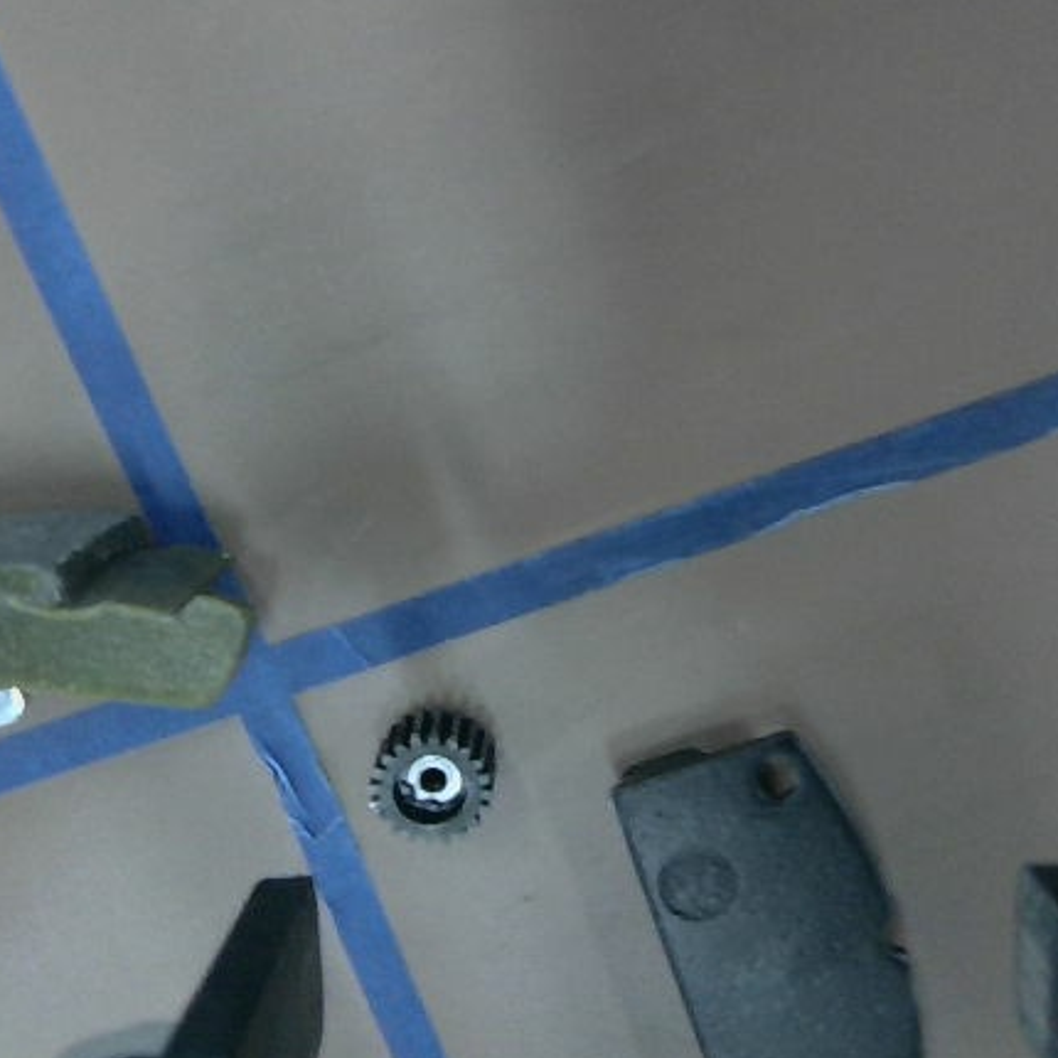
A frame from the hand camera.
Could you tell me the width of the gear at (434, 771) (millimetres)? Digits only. 21
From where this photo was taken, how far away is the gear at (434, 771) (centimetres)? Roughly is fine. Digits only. 21
